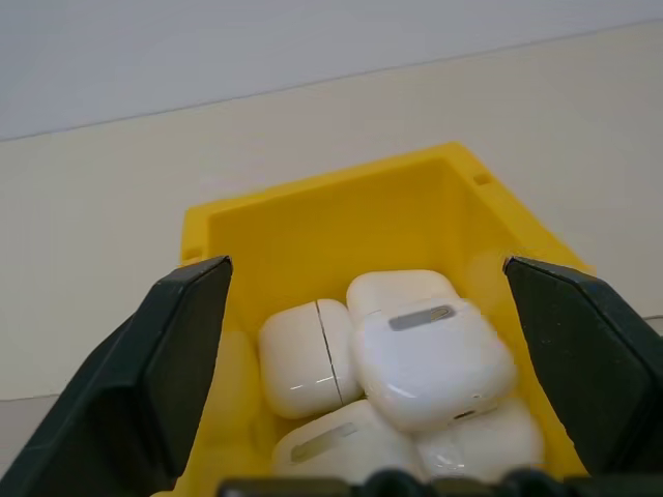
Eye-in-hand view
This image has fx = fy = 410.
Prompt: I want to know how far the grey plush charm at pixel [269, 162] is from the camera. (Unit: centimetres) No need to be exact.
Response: not in this picture

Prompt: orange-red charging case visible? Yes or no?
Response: no

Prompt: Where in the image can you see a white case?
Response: [430, 356]

